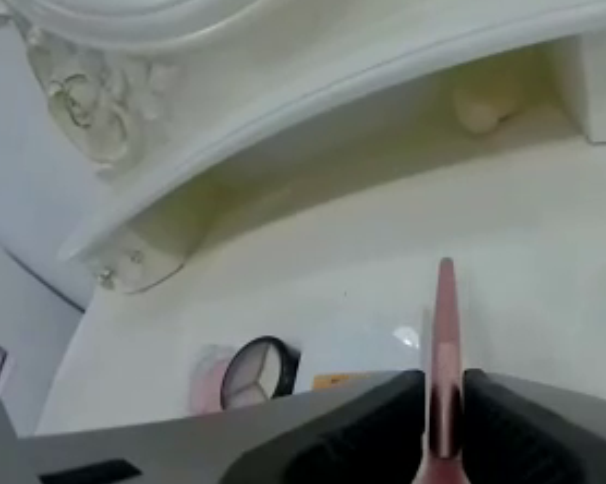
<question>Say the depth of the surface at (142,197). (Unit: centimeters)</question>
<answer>27</answer>
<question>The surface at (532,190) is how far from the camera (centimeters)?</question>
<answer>14</answer>
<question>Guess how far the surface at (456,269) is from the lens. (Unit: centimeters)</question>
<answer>15</answer>
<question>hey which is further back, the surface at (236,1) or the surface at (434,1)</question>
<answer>surface at (236,1)</answer>
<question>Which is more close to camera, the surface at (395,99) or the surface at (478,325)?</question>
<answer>surface at (478,325)</answer>
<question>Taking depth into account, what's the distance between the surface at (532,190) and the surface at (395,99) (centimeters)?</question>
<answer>14</answer>
